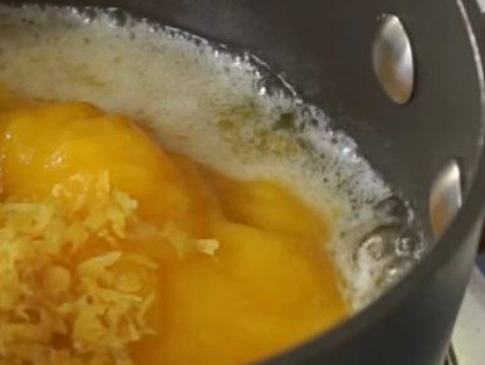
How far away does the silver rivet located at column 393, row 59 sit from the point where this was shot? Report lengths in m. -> 0.391 m
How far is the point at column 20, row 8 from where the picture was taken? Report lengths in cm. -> 45.0 cm
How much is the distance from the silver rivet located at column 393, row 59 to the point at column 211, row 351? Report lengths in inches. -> 2.5 in
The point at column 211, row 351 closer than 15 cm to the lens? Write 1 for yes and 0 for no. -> 0
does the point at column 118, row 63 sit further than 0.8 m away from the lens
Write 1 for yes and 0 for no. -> 0
